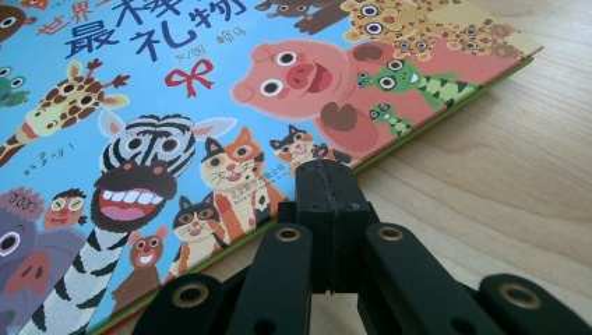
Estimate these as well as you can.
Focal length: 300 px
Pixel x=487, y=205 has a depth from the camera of 117 millimeters.
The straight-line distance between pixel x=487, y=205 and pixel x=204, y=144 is 111 millimeters.
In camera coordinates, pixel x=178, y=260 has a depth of 90 millimeters.
